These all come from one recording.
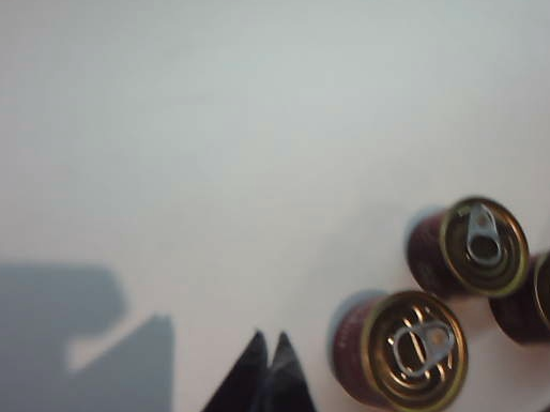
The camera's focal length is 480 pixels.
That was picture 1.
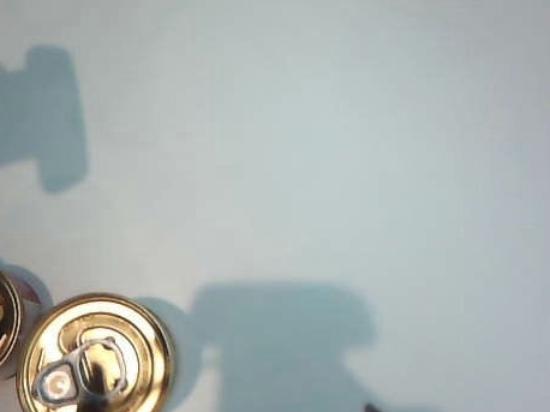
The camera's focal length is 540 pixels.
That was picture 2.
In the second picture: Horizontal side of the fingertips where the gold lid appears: left
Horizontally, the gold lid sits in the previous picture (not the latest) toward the right.
